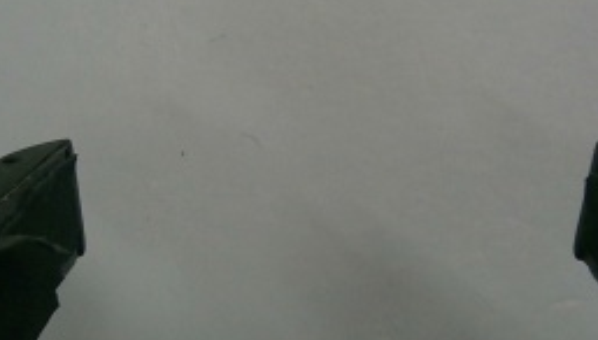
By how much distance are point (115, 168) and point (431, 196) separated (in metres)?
0.094

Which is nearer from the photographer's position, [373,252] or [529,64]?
[373,252]

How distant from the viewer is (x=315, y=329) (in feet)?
0.448

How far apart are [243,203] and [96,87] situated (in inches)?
2.43

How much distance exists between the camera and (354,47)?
0.542ft

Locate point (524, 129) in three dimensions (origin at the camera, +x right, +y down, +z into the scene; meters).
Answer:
(0.069, -0.013, 0.157)

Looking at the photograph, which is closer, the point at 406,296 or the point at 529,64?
the point at 406,296

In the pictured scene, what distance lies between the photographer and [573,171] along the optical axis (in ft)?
0.501

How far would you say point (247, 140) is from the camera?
0.154 meters

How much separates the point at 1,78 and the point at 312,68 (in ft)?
0.334

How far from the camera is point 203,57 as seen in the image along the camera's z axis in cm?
16.3

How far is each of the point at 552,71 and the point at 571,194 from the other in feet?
0.136

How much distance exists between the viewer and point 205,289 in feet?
0.457

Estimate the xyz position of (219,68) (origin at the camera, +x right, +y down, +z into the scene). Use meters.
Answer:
(-0.026, -0.033, 0.162)

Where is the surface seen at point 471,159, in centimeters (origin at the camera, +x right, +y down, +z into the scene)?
(5.1, -0.3, 15.3)

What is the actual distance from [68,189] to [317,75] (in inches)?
3.73

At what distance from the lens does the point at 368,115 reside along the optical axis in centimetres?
15.7

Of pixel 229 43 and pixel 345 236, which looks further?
pixel 229 43

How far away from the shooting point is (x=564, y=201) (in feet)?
0.490

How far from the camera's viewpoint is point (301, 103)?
15.8cm

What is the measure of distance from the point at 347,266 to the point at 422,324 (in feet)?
0.079
